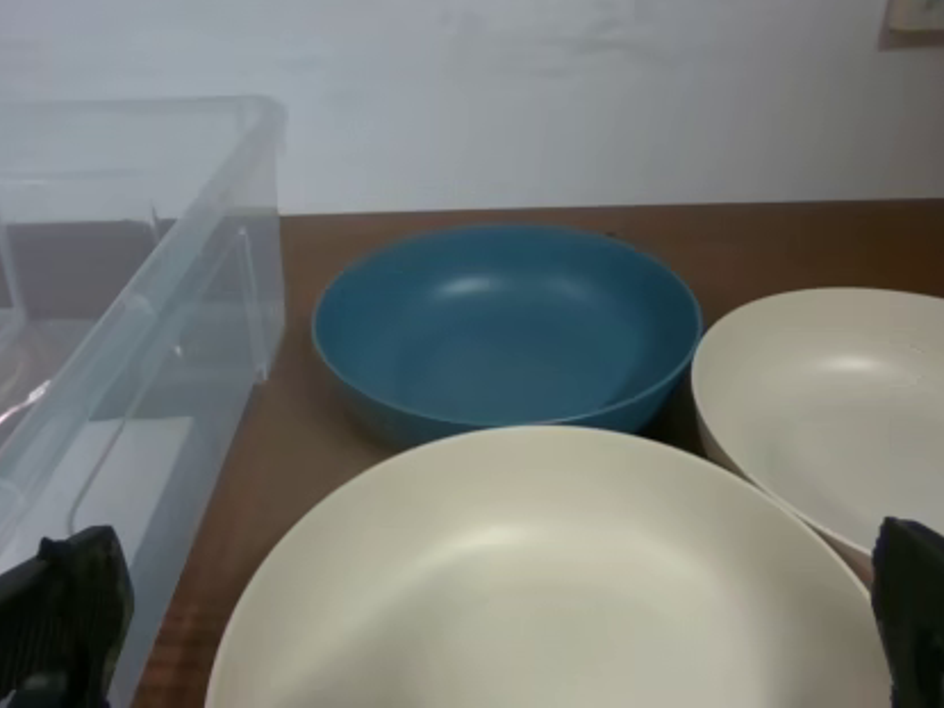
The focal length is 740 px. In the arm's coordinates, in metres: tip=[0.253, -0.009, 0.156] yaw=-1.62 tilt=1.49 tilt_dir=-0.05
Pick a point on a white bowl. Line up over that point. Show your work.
White bowl: at (547, 567)
Where the gripper would land: below the image
Error right in the image: about 0.022 m
Error up in the image: about 0.133 m
Image right, in the arm's axes = (cos(yaw), sin(yaw)) = (cos(-1.62), sin(-1.62)) = (-0.049, -0.999)
Image up, in the arm's axes = (-sin(yaw), cos(yaw)) = (0.999, -0.049)
Move = error right * image right + error up * image up = 0.022 * (-0.049, -0.999) + 0.133 * (0.999, -0.049) = (0.132, -0.028) m
Target = tip + move = (0.253, -0.009) + (0.132, -0.028) = (0.385, -0.037) m
Distance to move = sqrt(0.132^2 + (-0.028)^2) = 0.135 m
Lined up to begin with (within 0.02 m)? 0.135 >= 0.02, so no
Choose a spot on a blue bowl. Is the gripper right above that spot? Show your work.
Blue bowl: at (506, 324)
Where the gripper would land: below the image
Error right in the image: about 0.011 m
Error up in the image: about 0.324 m
Image right, in the arm's axes = (cos(yaw), sin(yaw)) = (cos(-1.62), sin(-1.62)) = (-0.049, -0.999)
Image up, in the arm's axes = (-sin(yaw), cos(yaw)) = (0.999, -0.049)
Move = error right * image right + error up * image up = 0.011 * (-0.049, -0.999) + 0.324 * (0.999, -0.049) = (0.323, -0.027) m
Target = tip + move = (0.253, -0.009) + (0.323, -0.027) = (0.576, -0.036) m
Distance to move = sqrt(0.323^2 + (-0.027)^2) = 0.324 m
Lined up (within 0.02 m)? 0.324 >= 0.02, so no
